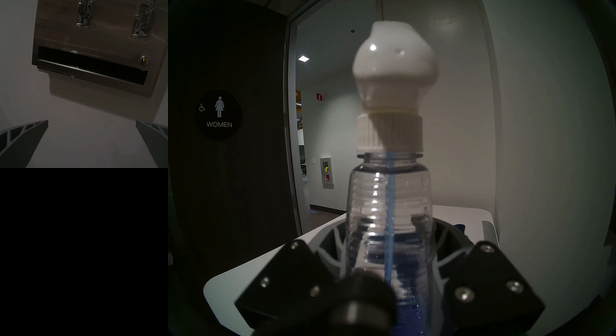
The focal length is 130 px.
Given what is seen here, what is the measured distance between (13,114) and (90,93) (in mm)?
334

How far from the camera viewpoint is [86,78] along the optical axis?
31.2 cm

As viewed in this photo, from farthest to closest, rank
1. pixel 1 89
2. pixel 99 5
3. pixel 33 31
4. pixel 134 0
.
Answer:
pixel 1 89, pixel 33 31, pixel 99 5, pixel 134 0

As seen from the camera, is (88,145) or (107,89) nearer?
(107,89)

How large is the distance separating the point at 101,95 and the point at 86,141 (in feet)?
0.577

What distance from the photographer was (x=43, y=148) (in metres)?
0.494

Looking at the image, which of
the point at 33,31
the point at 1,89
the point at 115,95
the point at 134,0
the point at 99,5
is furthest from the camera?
the point at 1,89

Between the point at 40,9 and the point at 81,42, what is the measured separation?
5.11 inches

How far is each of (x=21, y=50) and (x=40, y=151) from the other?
400 mm

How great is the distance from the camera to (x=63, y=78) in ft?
1.271

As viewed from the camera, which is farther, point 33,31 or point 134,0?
point 33,31

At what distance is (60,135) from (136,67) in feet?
1.129

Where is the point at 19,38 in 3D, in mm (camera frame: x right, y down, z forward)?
(-204, -145, 398)

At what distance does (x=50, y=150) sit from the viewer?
1.591 ft

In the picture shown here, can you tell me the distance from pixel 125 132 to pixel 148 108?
102 mm

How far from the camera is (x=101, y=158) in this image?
1.383 ft

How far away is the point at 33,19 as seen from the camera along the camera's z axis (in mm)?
366

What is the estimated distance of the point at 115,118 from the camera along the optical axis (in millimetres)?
370

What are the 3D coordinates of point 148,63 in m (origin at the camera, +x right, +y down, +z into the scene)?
(0.135, -0.043, 0.259)

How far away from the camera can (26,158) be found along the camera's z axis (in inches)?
3.18

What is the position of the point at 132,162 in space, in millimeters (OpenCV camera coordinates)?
(158, 260, 388)

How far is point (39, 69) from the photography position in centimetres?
40.3

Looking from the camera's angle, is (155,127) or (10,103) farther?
(10,103)
